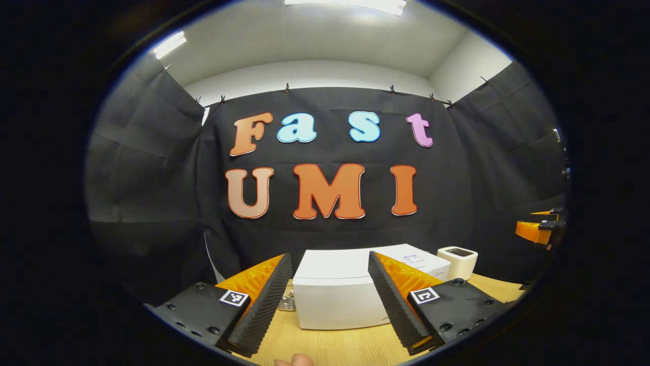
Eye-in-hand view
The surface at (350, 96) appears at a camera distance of 94 centimeters.
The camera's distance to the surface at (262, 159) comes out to 87 centimeters.
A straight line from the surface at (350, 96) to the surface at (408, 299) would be 117 centimeters long.
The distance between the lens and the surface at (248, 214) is 83 centimeters.
